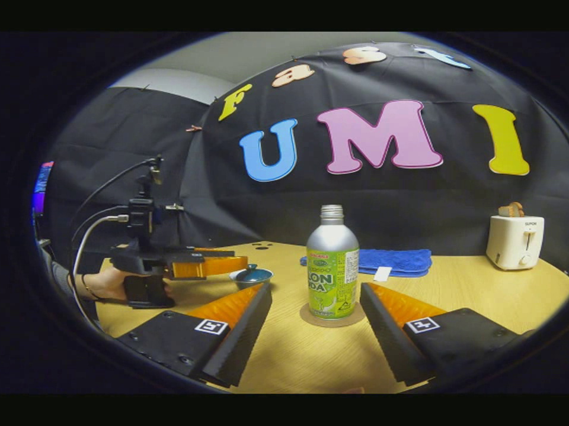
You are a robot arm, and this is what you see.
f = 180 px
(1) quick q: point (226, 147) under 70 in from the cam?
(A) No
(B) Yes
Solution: B
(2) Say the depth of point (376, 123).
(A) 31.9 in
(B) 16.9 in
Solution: B
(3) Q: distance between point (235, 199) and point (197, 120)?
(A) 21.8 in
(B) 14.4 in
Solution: A
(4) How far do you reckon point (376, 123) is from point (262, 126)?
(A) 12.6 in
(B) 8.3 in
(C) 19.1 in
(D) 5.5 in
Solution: C
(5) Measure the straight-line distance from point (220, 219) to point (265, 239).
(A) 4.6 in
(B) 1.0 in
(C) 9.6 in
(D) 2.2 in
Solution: C
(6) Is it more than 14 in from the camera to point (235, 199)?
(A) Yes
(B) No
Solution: A
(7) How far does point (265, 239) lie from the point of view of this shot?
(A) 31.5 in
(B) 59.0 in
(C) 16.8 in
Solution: A
